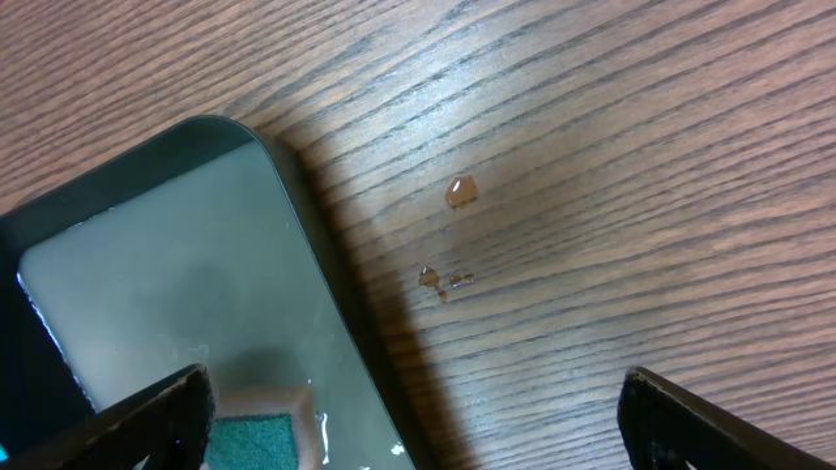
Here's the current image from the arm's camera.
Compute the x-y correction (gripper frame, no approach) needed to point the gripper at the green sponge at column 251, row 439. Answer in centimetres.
Left by 7.5 centimetres; down by 9.5 centimetres
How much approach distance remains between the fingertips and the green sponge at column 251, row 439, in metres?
0.064 metres
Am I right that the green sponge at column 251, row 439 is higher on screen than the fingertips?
No
